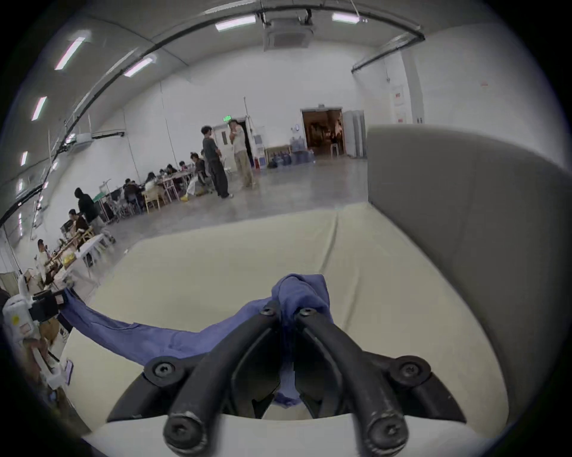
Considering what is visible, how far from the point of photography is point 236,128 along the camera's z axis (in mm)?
3220

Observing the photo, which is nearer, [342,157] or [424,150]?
[424,150]

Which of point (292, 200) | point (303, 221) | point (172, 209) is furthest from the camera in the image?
point (172, 209)

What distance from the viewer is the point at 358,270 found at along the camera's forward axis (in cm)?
57.6

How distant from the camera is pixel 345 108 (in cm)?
532.3

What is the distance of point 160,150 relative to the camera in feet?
18.174

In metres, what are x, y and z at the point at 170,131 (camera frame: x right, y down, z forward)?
(-4.832, -4.067, 5.224)

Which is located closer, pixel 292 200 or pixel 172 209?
pixel 292 200

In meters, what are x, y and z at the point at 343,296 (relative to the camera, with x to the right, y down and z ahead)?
(0.184, 0.218, 0.496)

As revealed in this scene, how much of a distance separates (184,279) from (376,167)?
1.161 m

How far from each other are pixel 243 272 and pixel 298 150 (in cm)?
599.8

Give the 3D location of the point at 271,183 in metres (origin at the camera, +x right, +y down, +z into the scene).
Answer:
(-0.340, -1.095, 4.003)

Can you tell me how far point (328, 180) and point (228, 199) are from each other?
86.37 inches

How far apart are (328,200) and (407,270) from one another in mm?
2123

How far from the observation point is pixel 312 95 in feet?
16.681

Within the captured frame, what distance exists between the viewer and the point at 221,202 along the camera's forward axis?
338.1cm

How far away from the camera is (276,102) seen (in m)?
5.196

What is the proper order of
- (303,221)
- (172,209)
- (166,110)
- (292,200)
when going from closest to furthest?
(303,221) < (292,200) < (172,209) < (166,110)

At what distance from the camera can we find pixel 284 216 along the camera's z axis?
3.522 feet

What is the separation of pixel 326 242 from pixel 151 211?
573.8cm

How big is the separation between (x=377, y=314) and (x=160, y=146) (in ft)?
27.946

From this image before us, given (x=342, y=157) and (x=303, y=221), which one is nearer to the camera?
(x=303, y=221)

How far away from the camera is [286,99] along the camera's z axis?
5.163m
